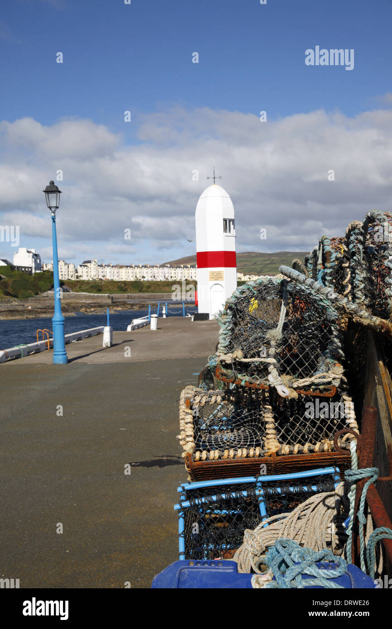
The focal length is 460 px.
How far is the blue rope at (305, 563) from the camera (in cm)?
191.3
